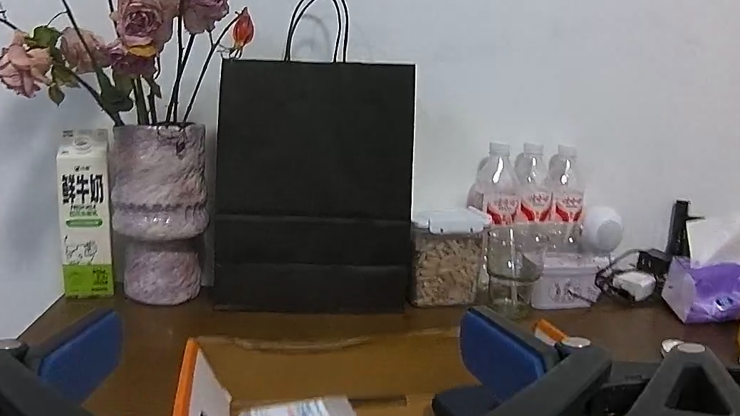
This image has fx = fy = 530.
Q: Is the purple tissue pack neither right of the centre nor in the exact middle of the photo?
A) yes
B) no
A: B
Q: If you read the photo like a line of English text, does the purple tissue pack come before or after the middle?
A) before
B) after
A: B
